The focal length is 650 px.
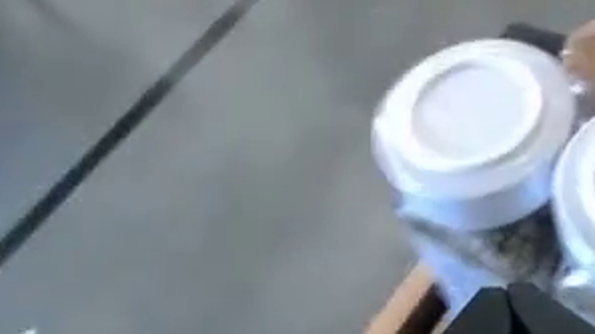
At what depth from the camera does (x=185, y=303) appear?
146.5 centimetres

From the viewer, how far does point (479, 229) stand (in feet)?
0.441

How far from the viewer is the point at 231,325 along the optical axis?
1.376 metres

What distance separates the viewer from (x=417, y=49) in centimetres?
158.1

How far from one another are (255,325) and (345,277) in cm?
20.7

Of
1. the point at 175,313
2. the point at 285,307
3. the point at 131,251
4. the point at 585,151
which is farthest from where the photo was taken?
the point at 131,251

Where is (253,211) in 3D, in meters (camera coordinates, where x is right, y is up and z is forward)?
(-0.093, -0.101, 1.527)

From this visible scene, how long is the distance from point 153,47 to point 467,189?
2.060m

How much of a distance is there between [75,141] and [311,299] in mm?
984

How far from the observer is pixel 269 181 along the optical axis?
155.7cm

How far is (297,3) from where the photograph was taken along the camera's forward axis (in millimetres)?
1906

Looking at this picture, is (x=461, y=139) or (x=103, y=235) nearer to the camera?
(x=461, y=139)

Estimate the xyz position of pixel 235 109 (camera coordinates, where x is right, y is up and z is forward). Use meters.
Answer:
(-0.150, 0.148, 1.759)

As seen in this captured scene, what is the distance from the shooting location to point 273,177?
1.559 meters

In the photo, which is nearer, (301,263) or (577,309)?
(577,309)

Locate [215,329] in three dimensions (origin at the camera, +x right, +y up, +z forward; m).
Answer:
(-0.163, -0.336, 1.388)

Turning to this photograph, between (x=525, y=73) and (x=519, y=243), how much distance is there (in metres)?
0.037

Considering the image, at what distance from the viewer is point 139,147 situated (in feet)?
6.068

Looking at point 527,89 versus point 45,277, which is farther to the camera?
point 45,277

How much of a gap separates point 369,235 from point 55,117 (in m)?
1.171

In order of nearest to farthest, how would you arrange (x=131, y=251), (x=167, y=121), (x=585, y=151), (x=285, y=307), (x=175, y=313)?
(x=585, y=151)
(x=285, y=307)
(x=175, y=313)
(x=131, y=251)
(x=167, y=121)

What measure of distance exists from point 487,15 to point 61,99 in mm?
1310

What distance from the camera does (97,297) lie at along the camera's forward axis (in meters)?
1.595
